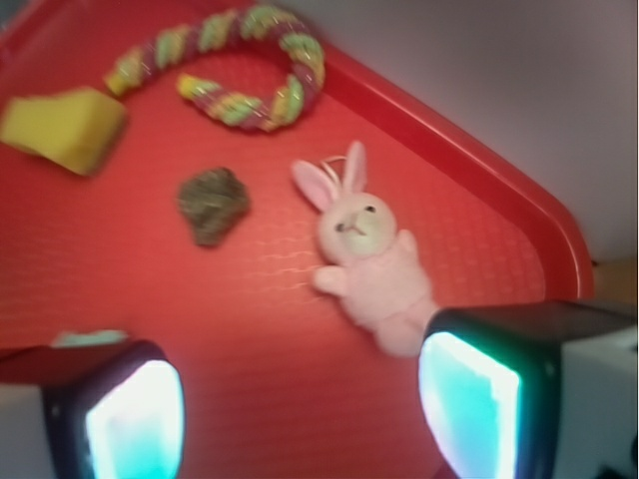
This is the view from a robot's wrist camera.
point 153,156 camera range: 0.185 meters
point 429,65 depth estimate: 0.161 meters
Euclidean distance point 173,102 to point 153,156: 0.036 meters
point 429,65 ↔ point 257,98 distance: 0.091 meters
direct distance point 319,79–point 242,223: 0.089 meters
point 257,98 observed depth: 0.177 meters
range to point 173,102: 0.192 meters
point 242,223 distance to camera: 0.177 meters
